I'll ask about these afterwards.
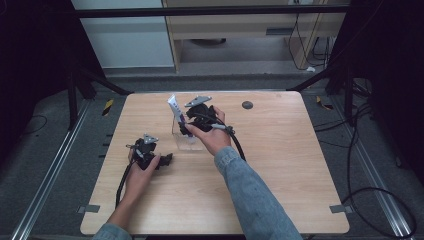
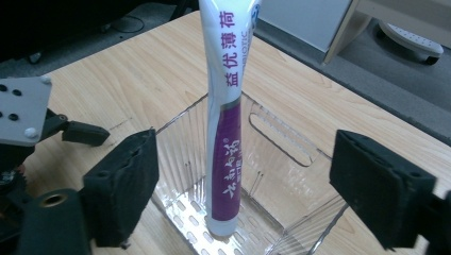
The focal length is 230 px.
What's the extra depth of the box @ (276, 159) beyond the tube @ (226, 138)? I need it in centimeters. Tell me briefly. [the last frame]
Around 2.5 centimeters, I think.
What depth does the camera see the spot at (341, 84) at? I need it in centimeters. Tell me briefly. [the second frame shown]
Around 124.6 centimeters.
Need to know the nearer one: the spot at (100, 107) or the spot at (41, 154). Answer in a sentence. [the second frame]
That would be the spot at (41, 154).
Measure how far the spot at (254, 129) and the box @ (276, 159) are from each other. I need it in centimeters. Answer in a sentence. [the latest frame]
I'd say 2.9 centimeters.
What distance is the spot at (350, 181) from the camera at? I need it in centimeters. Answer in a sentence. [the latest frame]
The spot at (350, 181) sits about 8.3 centimeters away.
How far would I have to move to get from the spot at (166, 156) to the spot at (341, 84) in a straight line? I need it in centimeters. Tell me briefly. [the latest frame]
Around 129.5 centimeters.
